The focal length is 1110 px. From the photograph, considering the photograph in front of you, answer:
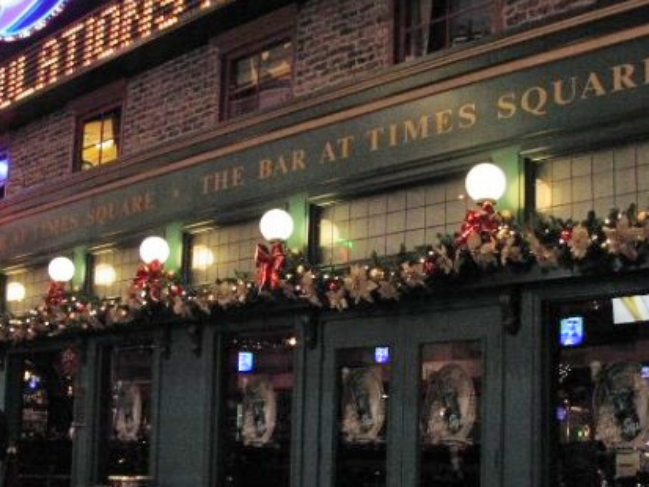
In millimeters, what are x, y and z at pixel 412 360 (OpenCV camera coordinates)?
(719, 957, 9045)

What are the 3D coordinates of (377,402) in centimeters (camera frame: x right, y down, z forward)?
(45, 135, 937)

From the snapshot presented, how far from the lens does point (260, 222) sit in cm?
1078

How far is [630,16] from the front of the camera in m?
7.80

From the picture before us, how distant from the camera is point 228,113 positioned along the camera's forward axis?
11.9 meters

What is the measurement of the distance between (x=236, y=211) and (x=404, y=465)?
3383 millimetres

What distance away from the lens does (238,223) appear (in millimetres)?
11258

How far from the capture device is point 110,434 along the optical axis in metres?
12.8

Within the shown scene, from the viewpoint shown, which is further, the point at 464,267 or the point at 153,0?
the point at 153,0

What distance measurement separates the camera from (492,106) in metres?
8.67

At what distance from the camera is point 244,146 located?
36.4 ft

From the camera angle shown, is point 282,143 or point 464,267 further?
point 282,143

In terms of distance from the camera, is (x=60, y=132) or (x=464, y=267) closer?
(x=464, y=267)

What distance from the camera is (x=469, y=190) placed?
835 centimetres

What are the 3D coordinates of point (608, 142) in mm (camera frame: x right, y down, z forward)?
(2033, -725, 7917)

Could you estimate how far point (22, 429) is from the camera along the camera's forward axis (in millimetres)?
15113

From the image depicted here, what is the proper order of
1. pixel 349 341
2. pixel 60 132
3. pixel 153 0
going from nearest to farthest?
pixel 349 341, pixel 153 0, pixel 60 132

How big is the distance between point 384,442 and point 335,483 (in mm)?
656

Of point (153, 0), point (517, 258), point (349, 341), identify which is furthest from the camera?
point (153, 0)

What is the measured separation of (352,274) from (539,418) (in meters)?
1.96

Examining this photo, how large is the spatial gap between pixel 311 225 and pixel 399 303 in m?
1.48

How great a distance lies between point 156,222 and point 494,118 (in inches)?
189

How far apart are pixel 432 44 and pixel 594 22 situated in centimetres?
201
